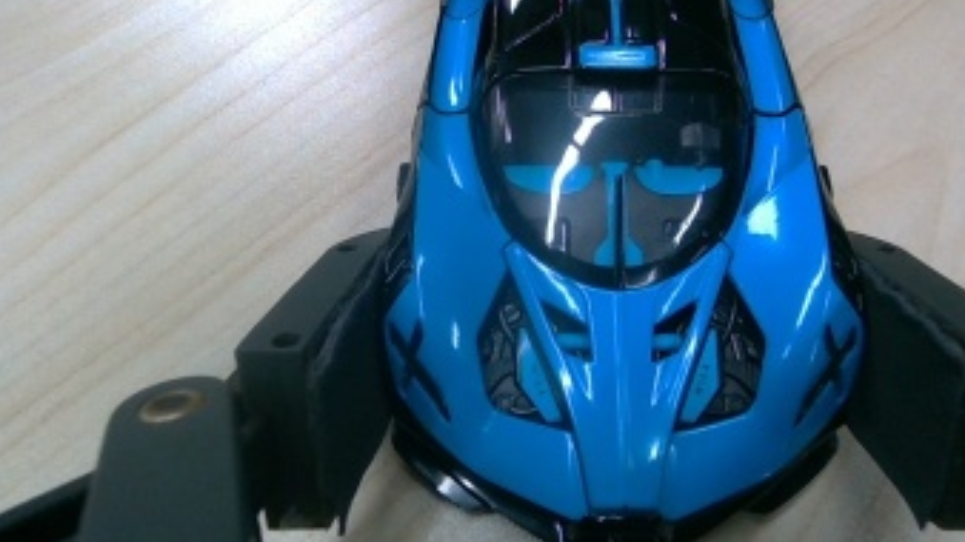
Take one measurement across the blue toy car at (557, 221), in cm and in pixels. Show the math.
Real span ~ 5.9 cm
Edge pixels: (398, 221), (837, 221)
Span in pixels = 837 - 398 = 439 px
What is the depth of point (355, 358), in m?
0.07
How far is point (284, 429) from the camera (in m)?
0.06
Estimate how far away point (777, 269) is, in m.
0.08
